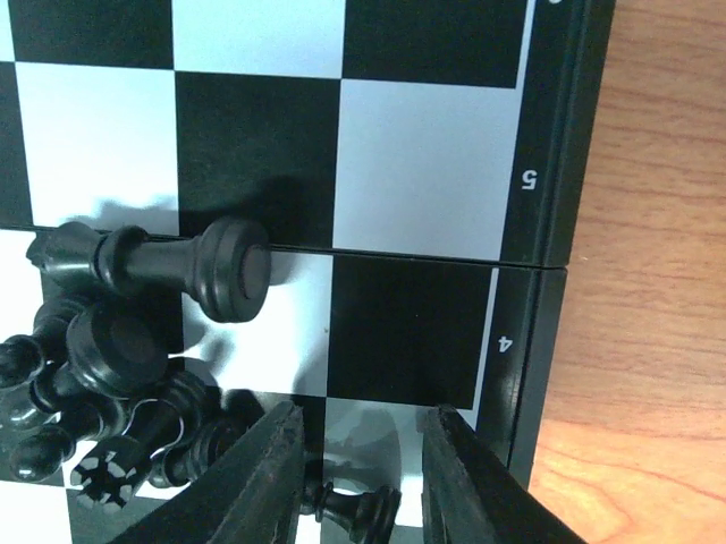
Q1. From the tips of the fingers, how far is it to the small black pawn at (357, 506)?
A1. 0.019 meters.

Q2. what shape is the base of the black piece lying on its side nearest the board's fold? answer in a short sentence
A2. its base is round, like a disc.

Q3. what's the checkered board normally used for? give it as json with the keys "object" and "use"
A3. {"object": "checkered board", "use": "playing chess"}

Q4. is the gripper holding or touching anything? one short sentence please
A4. there's a small black piece at the bottom between its fingers, but it's not clear if they're touching it.

